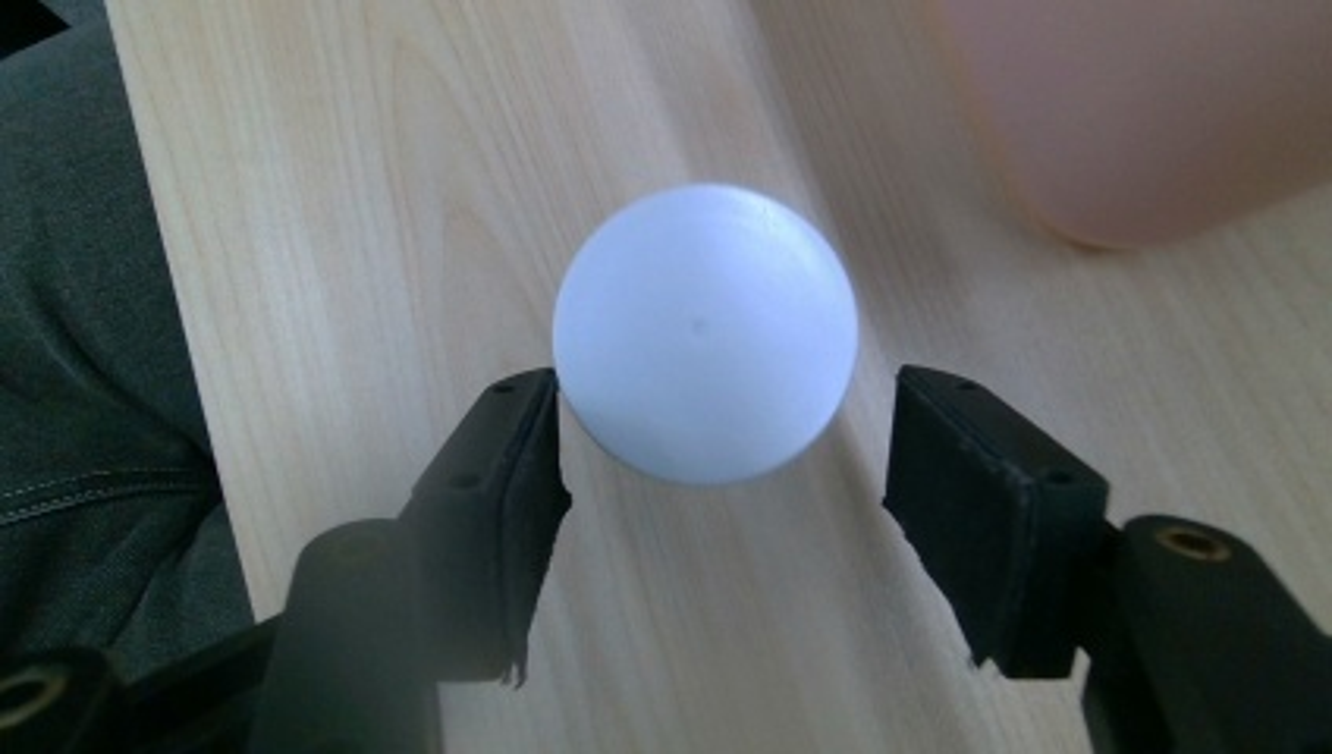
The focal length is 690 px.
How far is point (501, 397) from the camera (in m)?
0.093
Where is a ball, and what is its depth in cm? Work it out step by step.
Location: (705, 306)
Edge pixels: (554, 334), (856, 334)
Span in pixels = 856 - 554 = 302 px
Physical span: about 4.4 cm
Distance = focal length * physical span / span in pixels = 690 * 4.4 / 302 = 10.1 cm
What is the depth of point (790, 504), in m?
0.139
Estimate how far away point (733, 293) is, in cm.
9.8
